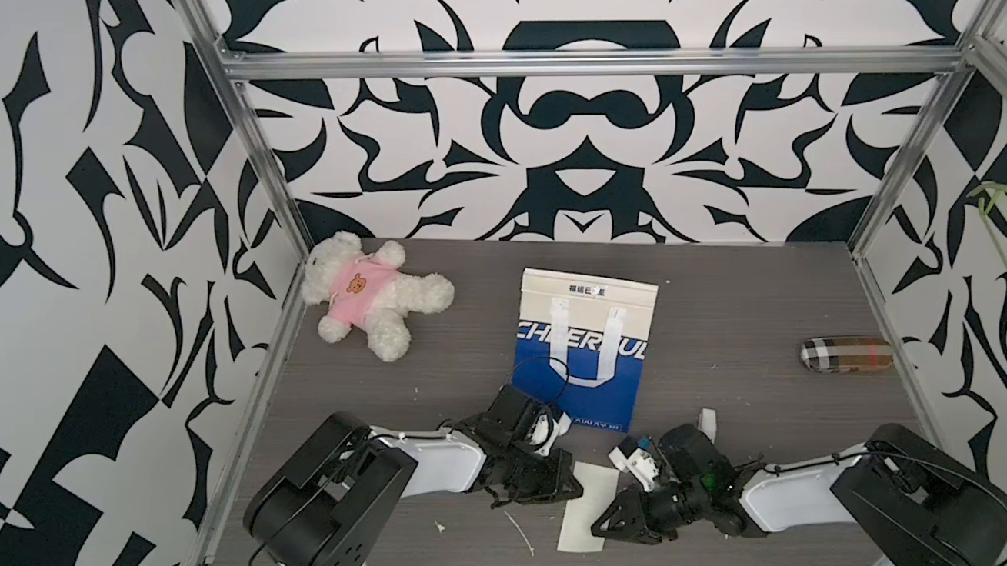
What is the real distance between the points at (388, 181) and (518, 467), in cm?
64.7
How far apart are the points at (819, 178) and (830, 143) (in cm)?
7.7
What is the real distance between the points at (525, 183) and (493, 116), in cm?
16.1
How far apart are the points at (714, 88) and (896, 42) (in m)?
0.290
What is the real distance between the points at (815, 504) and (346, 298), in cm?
82.2
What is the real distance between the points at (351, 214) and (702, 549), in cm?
90.9
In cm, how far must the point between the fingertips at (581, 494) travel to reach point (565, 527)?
5.6
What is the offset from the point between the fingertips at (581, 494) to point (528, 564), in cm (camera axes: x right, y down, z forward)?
-7.9, 8.2, -5.6
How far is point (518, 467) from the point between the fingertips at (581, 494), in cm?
15.2
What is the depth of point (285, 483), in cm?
49.0
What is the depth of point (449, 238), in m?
1.238
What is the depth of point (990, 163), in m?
0.903
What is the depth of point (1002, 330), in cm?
87.7
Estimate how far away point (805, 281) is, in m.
1.186
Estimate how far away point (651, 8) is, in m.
0.898
